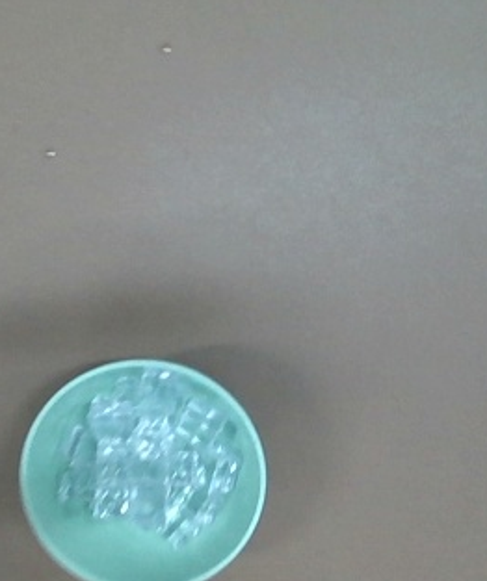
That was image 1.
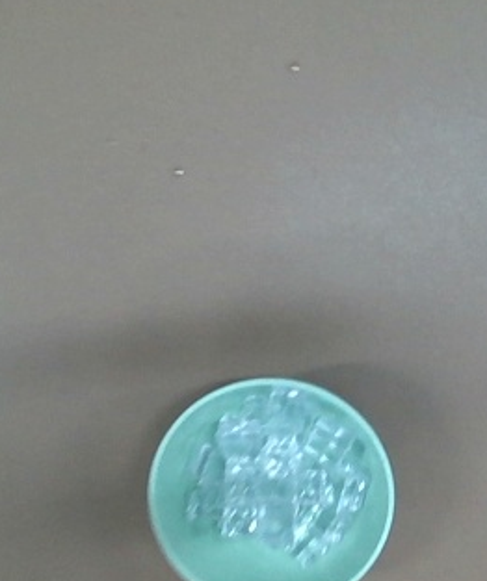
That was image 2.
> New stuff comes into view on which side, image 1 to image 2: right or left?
left
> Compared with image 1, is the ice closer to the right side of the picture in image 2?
yes
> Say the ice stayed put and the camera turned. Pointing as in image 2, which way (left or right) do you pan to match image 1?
right
